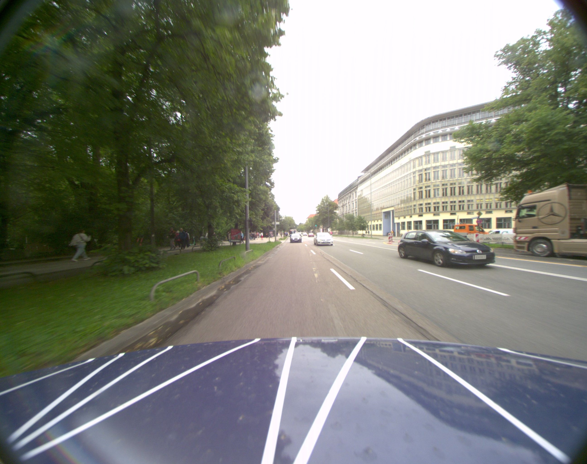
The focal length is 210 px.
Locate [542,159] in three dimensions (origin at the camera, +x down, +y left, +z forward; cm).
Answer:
(-515, -1705, 1420)

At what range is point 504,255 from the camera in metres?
13.8

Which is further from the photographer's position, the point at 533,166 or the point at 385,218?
the point at 385,218

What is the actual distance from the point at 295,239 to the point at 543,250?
23594mm

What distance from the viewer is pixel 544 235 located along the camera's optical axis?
36.3 ft

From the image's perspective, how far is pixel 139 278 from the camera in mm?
6571

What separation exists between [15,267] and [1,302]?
6555 mm

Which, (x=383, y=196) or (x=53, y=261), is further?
(x=383, y=196)

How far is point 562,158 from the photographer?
44.4 feet

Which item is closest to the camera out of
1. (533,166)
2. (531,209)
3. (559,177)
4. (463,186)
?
(531,209)

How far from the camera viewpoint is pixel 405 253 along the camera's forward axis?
396 inches

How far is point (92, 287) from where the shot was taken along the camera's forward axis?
18.7 feet

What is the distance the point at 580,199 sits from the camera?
10.8 meters

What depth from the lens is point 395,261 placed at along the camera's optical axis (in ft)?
35.7

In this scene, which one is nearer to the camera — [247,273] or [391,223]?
[247,273]

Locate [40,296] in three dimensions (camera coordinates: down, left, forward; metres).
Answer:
(1.52, 6.18, 5.02)

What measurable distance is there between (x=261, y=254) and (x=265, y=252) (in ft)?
6.26

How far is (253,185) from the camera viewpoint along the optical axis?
14.2m

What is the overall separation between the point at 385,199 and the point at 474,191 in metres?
21.6

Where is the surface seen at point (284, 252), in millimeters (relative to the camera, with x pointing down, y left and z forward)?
(1493, 810, 16983)

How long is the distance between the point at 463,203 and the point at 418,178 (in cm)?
919

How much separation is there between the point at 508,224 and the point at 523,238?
3290 centimetres

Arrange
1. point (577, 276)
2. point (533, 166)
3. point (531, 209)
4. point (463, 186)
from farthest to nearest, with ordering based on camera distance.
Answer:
point (463, 186) → point (533, 166) → point (531, 209) → point (577, 276)
